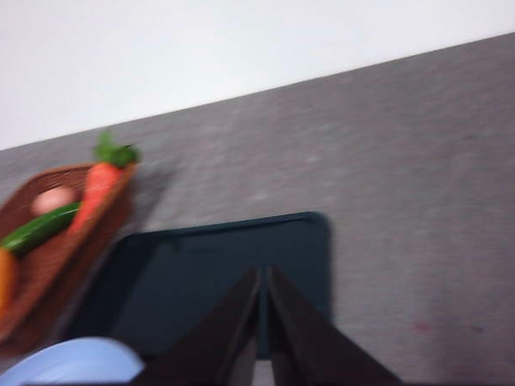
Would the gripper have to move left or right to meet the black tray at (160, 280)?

The black tray at (160, 280)? left.

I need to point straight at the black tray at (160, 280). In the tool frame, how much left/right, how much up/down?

Shift 0.107 meters to the left and 0.171 meters down.

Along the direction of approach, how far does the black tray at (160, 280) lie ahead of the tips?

About 0.242 meters, forward only.

